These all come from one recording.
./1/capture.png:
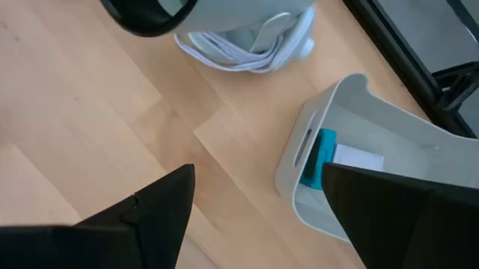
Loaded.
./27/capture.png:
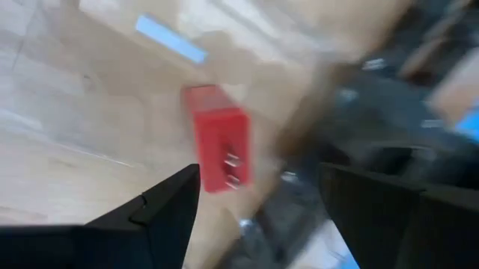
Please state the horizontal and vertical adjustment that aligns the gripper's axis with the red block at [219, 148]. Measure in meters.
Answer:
Left by 0.021 meters; up by 0.003 meters
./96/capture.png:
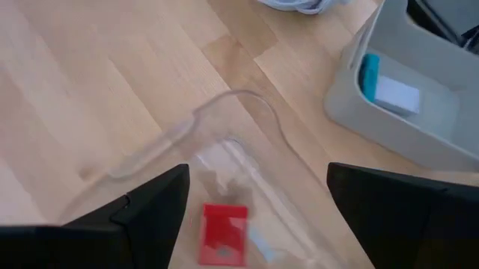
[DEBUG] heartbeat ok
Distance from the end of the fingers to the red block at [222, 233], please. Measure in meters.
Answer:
About 0.146 meters
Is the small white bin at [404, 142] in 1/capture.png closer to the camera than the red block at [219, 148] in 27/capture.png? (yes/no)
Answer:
No
